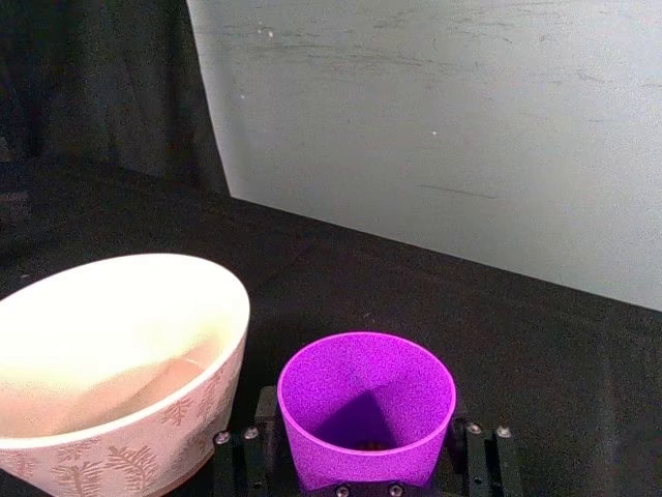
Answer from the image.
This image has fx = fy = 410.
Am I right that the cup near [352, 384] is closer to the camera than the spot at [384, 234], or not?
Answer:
Yes
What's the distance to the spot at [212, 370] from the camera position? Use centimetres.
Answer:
About 16.6 cm
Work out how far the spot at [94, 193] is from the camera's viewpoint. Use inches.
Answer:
About 21.8 in
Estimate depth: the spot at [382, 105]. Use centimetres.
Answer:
About 66.7 cm
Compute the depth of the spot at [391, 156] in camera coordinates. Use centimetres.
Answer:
About 69.9 cm
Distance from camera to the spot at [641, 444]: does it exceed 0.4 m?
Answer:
No
